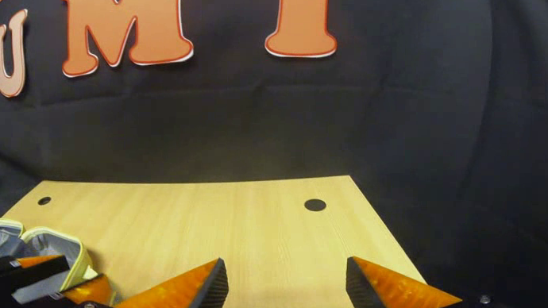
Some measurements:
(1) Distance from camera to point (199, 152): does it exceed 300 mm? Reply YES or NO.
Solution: YES
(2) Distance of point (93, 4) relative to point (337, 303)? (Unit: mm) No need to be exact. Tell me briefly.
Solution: Approximately 832 mm.
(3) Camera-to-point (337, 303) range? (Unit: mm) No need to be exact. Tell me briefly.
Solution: Close to 318 mm.
